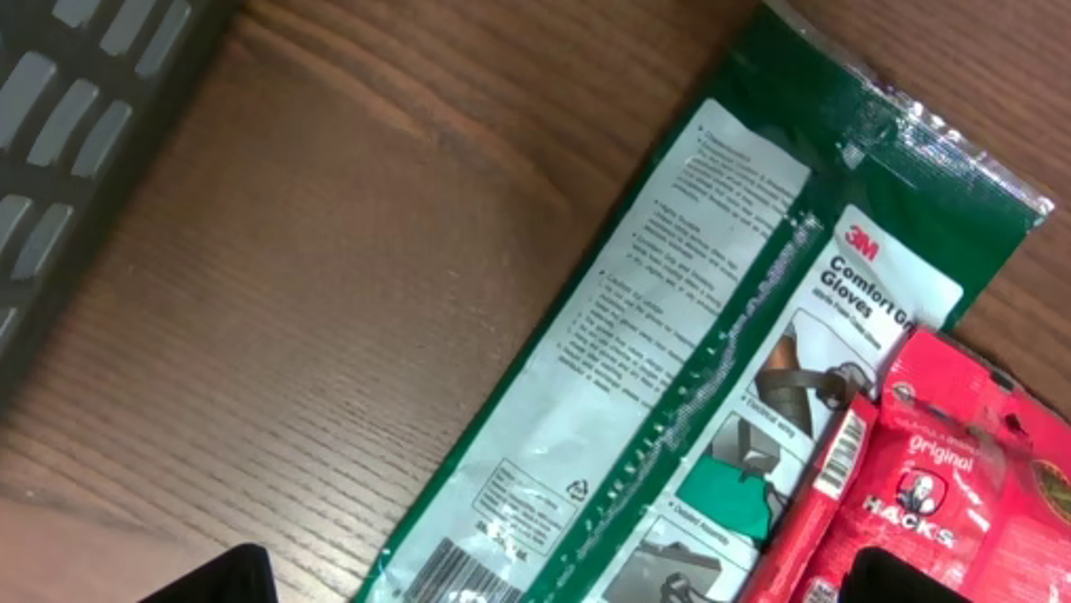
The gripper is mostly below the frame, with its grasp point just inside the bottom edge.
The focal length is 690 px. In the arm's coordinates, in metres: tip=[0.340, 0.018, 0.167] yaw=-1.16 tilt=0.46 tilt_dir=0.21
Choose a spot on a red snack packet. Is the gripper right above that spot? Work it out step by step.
Red snack packet: at (981, 492)
Going straight down, the gripper lands at: (508, 428)
Gap right in the image ≈ 0.171 m
Gap up in the image ≈ -0.021 m
Image right, in the arm's axes = (cos(yaw), sin(yaw)) = (cos(-1.16), sin(-1.16)) = (0.399, -0.917)
Image up, in the arm's axes = (-sin(yaw), cos(yaw)) = (0.917, 0.399)
Move = gap right × image right + gap up × image up = 0.171 × (0.399, -0.917) + (-0.021) × (0.917, 0.399) = (0.049, -0.165) m
New position = tip + move = (0.340, 0.018) + (0.049, -0.165) = (0.389, -0.147) m
Length of the move = √(0.049² + (-0.165)²) = 0.172 m
Lined up (within 0.02 m)? 0.172 ≥ 0.02, so no
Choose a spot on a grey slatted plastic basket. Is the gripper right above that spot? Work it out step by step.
Grey slatted plastic basket: at (39, 55)
Going straight down, the gripper lands at: (508, 428)
Gap right in the image ≈ -0.115 m
Gap up in the image ≈ 0.099 m
Image right, in the arm's axes = (cos(yaw), sin(yaw)) = (cos(-1.16), sin(-1.16)) = (0.399, -0.917)
Image up, in the arm's axes = (-sin(yaw), cos(yaw)) = (0.917, 0.399)
Move = gap right × image right + gap up × image up = -0.115 × (0.399, -0.917) + 0.099 × (0.917, 0.399) = (0.045, 0.145) m
New position = tip + move = (0.340, 0.018) + (0.045, 0.145) = (0.385, 0.163) m
Length of the move = √(0.045² + 0.145²) = 0.152 m
Lined up (within 0.02 m)? 0.152 ≥ 0.02, so no
